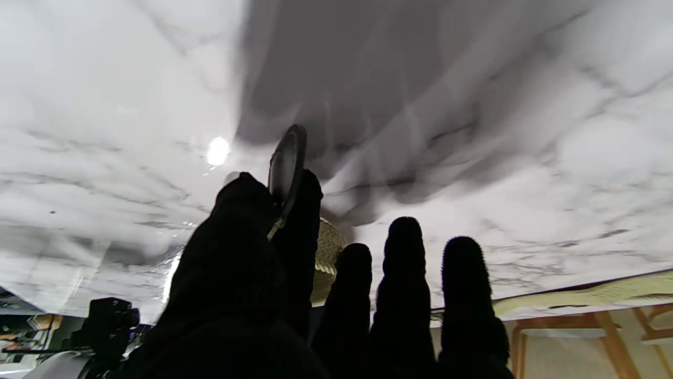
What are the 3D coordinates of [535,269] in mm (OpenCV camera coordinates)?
(173, 57, 241)

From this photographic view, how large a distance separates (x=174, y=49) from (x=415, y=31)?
70 mm

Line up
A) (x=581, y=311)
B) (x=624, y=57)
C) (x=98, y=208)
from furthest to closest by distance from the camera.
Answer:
1. (x=581, y=311)
2. (x=98, y=208)
3. (x=624, y=57)

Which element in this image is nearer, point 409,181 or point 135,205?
point 409,181

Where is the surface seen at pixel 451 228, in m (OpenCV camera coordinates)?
(0.076, 0.017, 0.180)

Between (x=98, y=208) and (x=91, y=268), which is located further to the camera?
(x=91, y=268)

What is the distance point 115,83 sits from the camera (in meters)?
0.096

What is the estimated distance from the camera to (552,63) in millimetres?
83

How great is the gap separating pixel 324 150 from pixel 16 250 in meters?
0.335

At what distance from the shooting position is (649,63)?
0.265 feet

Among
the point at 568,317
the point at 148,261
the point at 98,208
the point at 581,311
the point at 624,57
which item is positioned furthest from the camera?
the point at 568,317

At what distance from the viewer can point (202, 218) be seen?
18.4cm

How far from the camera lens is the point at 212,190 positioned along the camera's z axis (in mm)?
153

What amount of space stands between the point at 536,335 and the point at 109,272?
69.0 cm

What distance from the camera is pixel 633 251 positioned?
19.9cm

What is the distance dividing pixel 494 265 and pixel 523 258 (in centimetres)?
2.4

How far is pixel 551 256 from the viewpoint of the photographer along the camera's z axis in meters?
0.215

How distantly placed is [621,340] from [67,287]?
847 mm

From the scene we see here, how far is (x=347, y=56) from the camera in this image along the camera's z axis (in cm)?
8.4

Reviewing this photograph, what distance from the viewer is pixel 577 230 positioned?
0.176 meters

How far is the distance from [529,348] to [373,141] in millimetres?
621

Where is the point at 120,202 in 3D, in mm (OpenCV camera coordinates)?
(-127, 1, 172)

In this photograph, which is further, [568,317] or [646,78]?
[568,317]
